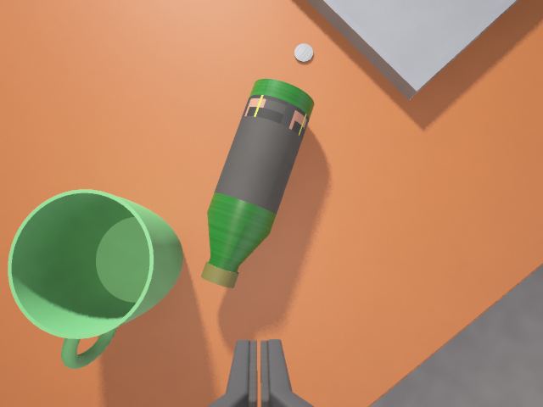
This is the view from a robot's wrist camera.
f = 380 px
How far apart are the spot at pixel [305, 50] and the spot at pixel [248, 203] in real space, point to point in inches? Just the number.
6.9

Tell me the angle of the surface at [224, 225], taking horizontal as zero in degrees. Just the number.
29

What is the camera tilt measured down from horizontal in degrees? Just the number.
83

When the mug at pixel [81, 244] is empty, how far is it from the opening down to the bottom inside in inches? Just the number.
4.0

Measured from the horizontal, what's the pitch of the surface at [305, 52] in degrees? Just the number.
0

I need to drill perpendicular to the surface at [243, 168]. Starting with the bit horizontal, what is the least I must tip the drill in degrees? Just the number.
74

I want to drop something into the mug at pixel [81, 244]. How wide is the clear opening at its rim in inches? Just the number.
3.7

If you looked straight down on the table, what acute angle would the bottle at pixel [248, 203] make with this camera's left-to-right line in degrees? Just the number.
71

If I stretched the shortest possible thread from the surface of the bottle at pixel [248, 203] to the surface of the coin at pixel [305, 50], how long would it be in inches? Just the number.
1.9

